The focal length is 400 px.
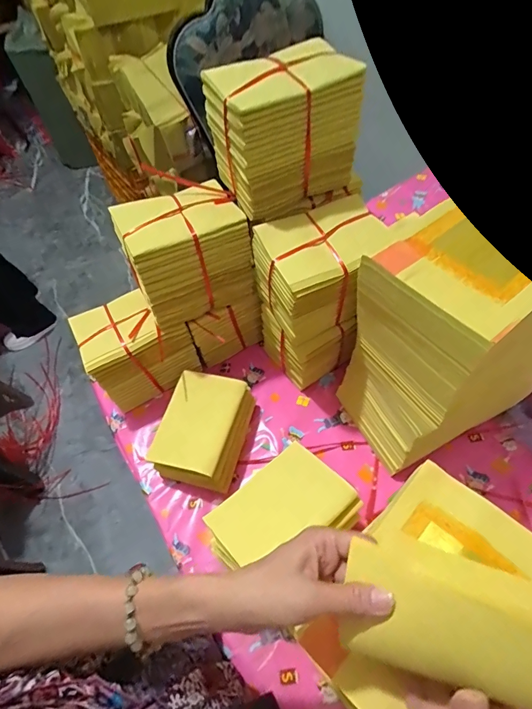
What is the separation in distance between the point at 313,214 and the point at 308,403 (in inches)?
12.38

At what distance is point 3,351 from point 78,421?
0.51 m

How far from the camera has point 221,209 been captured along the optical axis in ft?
1.82

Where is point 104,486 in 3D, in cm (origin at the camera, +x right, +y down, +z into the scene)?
(-56.9, 46.4, 141.1)

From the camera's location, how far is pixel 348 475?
2.030 feet

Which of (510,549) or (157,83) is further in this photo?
(157,83)

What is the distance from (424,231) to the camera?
1.497 ft

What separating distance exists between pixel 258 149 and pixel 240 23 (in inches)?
31.32

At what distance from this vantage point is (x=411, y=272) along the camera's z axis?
418 millimetres

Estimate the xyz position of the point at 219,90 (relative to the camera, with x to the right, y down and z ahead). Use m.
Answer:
(-0.058, -0.325, 0.495)

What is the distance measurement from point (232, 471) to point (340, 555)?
1.091ft

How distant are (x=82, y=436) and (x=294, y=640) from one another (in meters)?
1.21

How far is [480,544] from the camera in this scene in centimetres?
40.1

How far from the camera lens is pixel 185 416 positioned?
63.1cm

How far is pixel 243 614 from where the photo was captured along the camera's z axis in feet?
0.94

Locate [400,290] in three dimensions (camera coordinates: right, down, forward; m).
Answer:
(0.141, -0.067, 0.420)

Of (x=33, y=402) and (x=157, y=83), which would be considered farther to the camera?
(x=33, y=402)

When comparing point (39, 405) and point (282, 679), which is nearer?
point (282, 679)

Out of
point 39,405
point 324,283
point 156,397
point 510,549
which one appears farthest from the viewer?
point 39,405

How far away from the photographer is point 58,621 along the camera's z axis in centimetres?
29.0

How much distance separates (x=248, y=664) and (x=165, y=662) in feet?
0.58

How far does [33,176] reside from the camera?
7.273 ft

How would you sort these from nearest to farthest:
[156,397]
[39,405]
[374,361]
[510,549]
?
[510,549] < [374,361] < [156,397] < [39,405]
